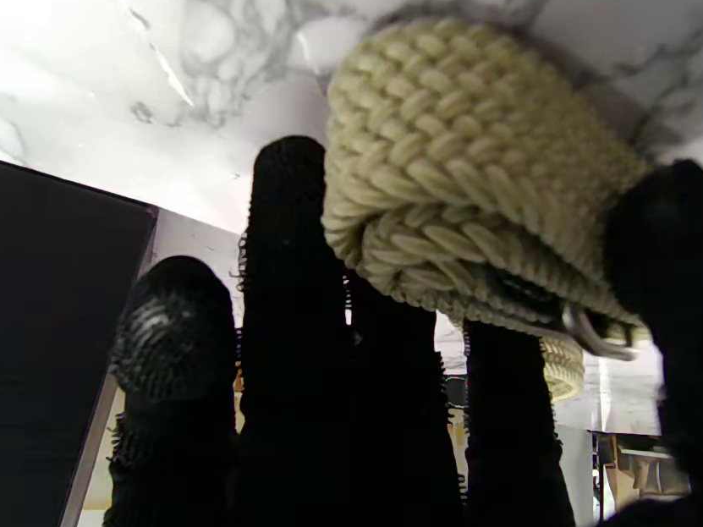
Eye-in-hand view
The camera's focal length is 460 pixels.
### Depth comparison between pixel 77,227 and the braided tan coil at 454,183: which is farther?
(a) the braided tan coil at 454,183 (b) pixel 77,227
b

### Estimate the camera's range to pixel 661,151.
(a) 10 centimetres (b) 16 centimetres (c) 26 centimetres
a

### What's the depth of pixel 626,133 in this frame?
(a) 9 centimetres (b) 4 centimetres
a

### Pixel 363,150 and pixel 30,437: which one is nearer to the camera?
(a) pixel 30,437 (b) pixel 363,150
b

